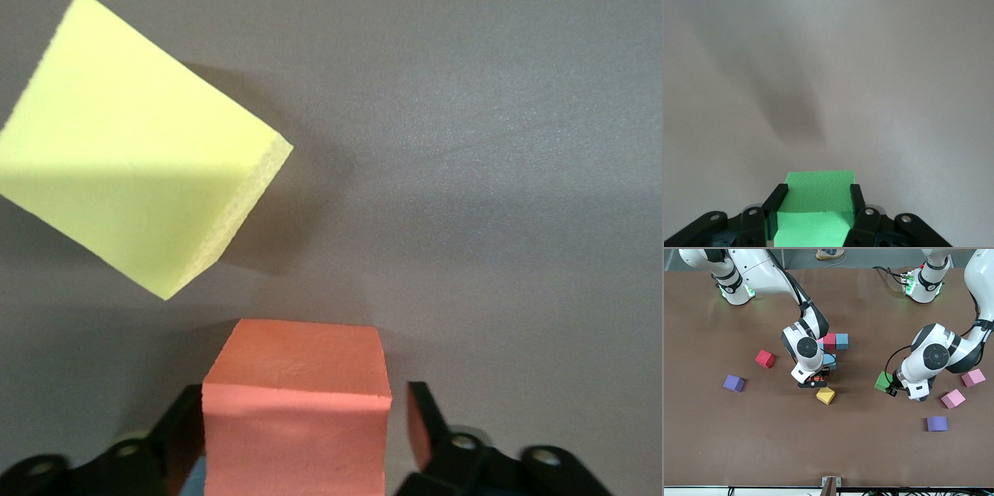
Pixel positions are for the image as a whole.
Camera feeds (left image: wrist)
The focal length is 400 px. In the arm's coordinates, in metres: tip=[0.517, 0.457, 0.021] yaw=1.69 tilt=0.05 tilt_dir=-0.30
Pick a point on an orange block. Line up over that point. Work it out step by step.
Orange block: at (294, 413)
Spot straight below the gripper: (306, 395)
Offset right in the image ≈ 0.000 m
Offset up in the image ≈ 0.016 m, ignoring height (the point only appears below the landing spot because of the viewpoint)
Image right, in the arm's axes = (cos(yaw), sin(yaw)) = (cos(1.69), sin(1.69)) = (-0.119, 0.993)
Image up, in the arm's axes = (-sin(yaw), cos(yaw)) = (-0.993, -0.119)
Move = offset right * image right + offset up * image up = 0.000 * (-0.119, 0.993) + 0.016 * (-0.993, -0.119) = (-0.016, -0.002) m
New position = tip + move = (0.517, 0.457) + (-0.016, -0.002) = (0.501, 0.455) m
Length of the move = sqrt((-0.016)^2 + (-0.002)^2) = 0.016 m
Lined up already (within 0.02 m)? 0.016 < 0.02, so yes
